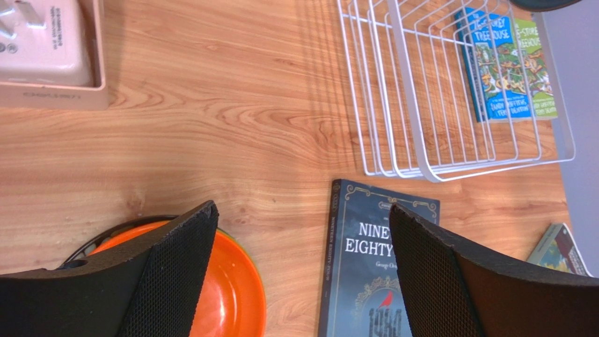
[INFO] farther target (the surface at x=583, y=136, the Nineteen Eighty-Four book at x=372, y=280): the surface at x=583, y=136
[INFO] the surface at x=117, y=139 depth: 0.250 meters
[INFO] range to the surface at x=3, y=159: 0.214 meters
[INFO] the surface at x=358, y=316 compared to the surface at x=184, y=236, nearer: the surface at x=184, y=236
[INFO] the surface at x=380, y=139 camera distance: 0.394 meters
[INFO] range the Nineteen Eighty-Four book at x=372, y=280 to the surface at x=583, y=136: 0.638 meters
